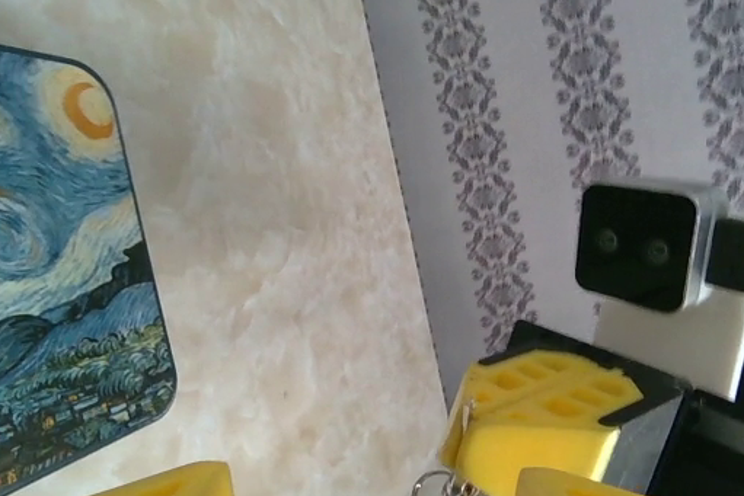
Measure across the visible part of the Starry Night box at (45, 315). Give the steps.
Physical span ~ 13.1 cm
Edges: (45, 56), (45, 474)
Span in the image = 474 - 56 = 418 px
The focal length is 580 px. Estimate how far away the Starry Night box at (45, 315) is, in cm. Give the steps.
Depth = focal length * physical span / span in the image = 580 * 13.1 / 418 = 18.2 cm
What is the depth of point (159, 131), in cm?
32.6
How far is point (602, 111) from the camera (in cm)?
60.8
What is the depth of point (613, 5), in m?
0.585
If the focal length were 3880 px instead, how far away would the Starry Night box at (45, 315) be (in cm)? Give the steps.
Depth = focal length * physical span / span in the image = 3880 * 13.1 / 418 = 121.6 cm
